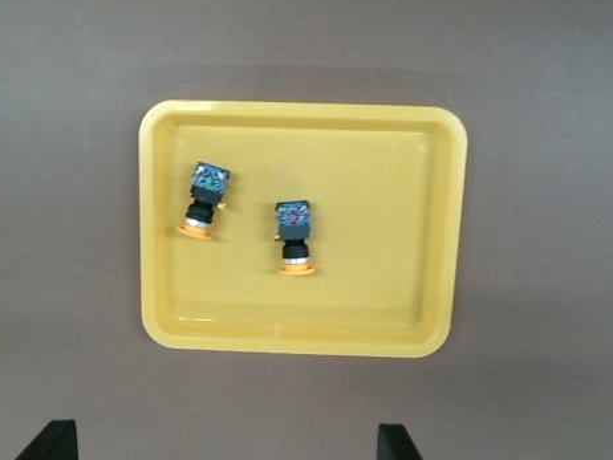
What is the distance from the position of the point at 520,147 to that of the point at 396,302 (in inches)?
8.32

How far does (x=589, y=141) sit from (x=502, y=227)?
0.125m

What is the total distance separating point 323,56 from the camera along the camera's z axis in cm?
54.3

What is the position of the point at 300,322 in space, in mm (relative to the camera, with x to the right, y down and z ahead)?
(-7, 106, 582)

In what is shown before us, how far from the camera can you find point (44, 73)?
0.534 metres

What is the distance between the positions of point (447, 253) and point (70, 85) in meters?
0.438

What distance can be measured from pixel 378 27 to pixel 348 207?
0.188 meters

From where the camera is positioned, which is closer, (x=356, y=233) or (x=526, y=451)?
(x=356, y=233)

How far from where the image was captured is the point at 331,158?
557 mm

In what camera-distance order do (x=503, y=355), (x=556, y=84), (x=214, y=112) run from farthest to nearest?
(x=503, y=355) > (x=556, y=84) > (x=214, y=112)

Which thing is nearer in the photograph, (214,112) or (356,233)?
(214,112)

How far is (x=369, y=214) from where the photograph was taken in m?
0.567

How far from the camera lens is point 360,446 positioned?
60.4cm

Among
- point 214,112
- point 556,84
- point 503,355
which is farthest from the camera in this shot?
point 503,355

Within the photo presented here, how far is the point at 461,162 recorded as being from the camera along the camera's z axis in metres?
0.534

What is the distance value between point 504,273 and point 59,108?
1.704 feet

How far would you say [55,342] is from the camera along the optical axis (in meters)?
0.575

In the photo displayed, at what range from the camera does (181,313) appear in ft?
1.886

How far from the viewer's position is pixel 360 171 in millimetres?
560

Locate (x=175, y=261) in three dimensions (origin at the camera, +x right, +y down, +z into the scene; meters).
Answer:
(-0.147, 0.036, 0.567)

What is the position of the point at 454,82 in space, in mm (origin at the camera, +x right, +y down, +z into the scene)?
(153, -153, 551)

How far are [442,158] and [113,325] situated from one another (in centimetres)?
40.9

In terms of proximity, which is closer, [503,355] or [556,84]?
[556,84]
